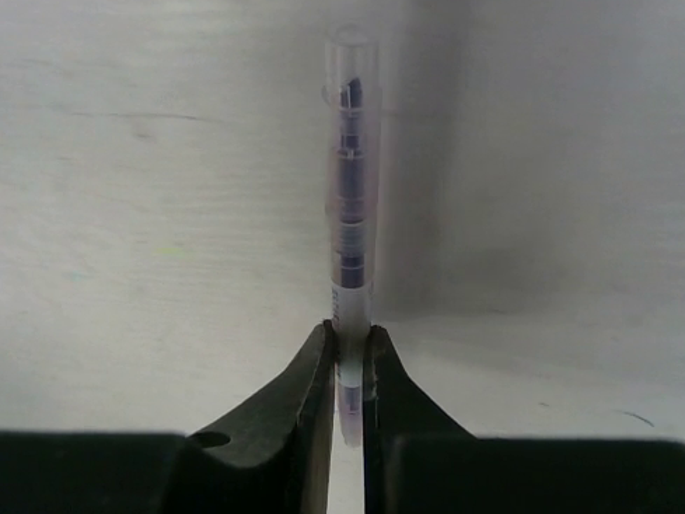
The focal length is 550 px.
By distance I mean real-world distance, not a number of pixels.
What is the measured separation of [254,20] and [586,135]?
6.1 cm

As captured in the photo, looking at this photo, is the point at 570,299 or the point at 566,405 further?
the point at 566,405

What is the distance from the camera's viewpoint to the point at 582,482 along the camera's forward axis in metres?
0.03

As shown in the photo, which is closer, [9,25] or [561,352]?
[9,25]

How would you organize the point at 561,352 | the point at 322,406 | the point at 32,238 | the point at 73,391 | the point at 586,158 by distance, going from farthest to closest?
the point at 73,391 → the point at 32,238 → the point at 561,352 → the point at 322,406 → the point at 586,158

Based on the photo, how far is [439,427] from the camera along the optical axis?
8.2 centimetres

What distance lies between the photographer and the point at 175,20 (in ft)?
0.34

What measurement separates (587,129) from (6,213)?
17.3 cm

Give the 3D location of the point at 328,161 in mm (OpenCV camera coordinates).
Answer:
(-3, -20, 116)

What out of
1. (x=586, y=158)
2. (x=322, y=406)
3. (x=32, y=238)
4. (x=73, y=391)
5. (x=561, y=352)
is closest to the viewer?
(x=586, y=158)

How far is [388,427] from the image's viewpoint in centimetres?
8.1

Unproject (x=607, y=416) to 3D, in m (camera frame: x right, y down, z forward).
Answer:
(0.078, 0.047, 0.155)

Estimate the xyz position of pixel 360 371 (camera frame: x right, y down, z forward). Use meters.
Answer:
(0.005, 0.032, 0.150)

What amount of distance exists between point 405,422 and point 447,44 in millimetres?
61

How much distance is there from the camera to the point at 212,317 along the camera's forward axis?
0.615 feet

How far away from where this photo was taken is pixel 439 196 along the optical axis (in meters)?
0.11

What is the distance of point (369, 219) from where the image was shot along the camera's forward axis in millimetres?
120

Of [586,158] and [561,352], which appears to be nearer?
[586,158]

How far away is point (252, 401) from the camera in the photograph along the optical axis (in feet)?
0.31

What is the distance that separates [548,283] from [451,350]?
0.139 ft

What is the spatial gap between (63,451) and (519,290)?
0.11 metres

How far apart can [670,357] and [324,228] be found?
90 millimetres

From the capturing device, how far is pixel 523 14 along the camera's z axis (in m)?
0.08
